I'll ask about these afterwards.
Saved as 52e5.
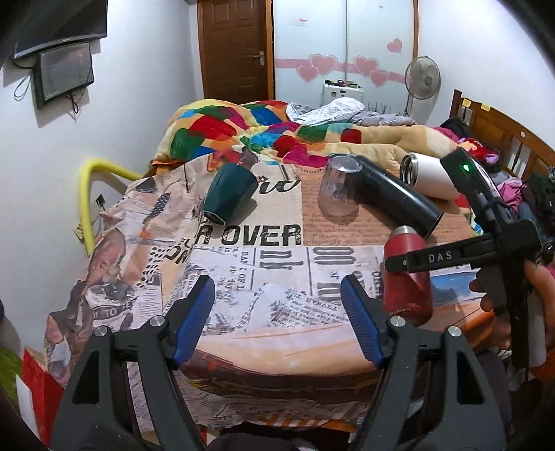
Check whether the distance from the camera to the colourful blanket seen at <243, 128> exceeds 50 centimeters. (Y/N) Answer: Y
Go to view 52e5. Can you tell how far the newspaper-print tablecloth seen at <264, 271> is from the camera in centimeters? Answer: About 27.6 centimeters
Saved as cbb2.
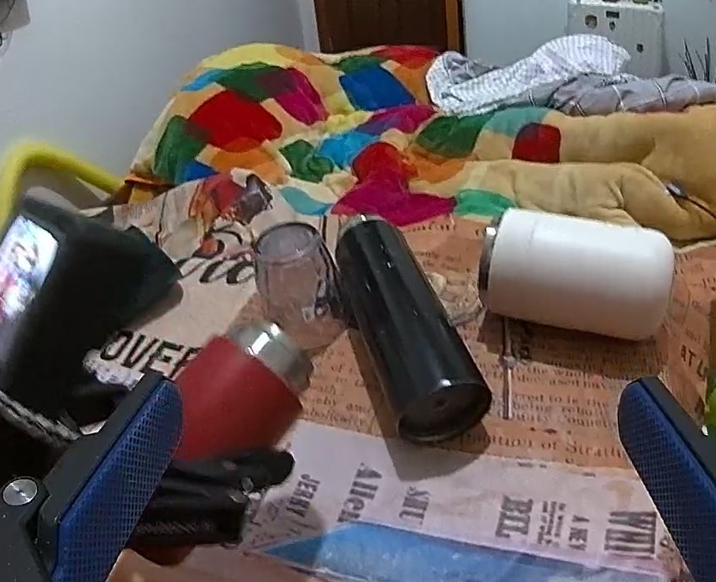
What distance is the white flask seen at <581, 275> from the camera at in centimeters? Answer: About 33.3 centimeters
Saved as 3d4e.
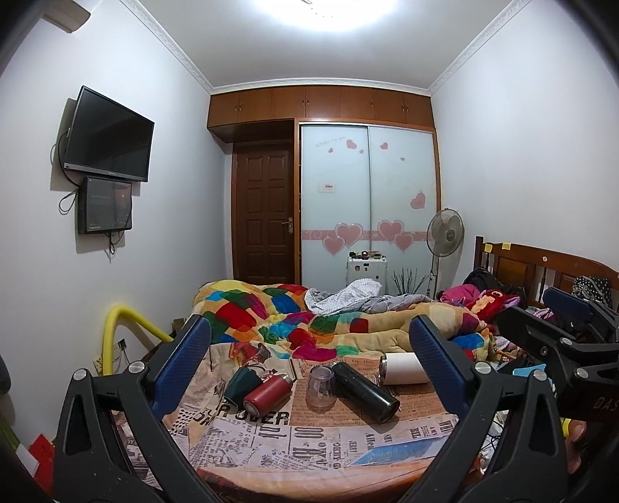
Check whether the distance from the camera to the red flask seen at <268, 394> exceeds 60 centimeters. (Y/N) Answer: N
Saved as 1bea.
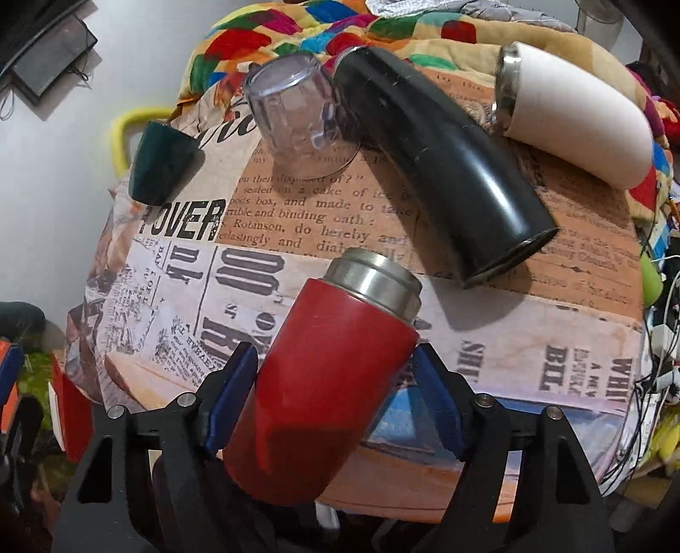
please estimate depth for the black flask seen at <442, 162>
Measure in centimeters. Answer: About 10.8 centimeters
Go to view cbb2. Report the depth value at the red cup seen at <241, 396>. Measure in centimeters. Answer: About 23.2 centimeters
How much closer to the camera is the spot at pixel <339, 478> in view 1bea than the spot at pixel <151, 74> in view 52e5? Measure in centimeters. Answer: 114.5 centimeters
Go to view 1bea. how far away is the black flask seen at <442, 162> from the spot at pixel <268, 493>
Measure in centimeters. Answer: About 17.3 centimeters
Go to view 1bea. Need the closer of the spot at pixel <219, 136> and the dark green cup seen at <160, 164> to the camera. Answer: The dark green cup seen at <160, 164>
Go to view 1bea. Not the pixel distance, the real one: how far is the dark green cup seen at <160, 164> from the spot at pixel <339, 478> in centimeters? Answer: About 31.8 centimeters
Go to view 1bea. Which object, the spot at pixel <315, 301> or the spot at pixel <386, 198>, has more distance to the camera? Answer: The spot at pixel <386, 198>
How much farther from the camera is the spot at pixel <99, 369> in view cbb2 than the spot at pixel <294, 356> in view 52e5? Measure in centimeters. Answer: 24.0 centimeters
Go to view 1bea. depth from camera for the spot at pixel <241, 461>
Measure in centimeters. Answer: About 9.2 centimeters
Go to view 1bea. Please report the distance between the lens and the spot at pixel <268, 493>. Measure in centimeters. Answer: About 8.6 centimeters
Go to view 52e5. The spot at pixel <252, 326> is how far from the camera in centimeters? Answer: About 22.2 centimeters
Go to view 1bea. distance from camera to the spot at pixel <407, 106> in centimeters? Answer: About 12.1 centimeters
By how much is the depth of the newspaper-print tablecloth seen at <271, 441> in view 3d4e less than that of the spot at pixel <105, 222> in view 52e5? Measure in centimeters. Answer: 10.0 centimeters
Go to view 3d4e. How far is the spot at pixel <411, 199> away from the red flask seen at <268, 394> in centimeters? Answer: About 234.9 centimeters
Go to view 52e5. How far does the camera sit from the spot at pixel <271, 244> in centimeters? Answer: About 30.9 centimeters
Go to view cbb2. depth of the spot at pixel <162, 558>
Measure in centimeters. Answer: About 19.0 centimeters
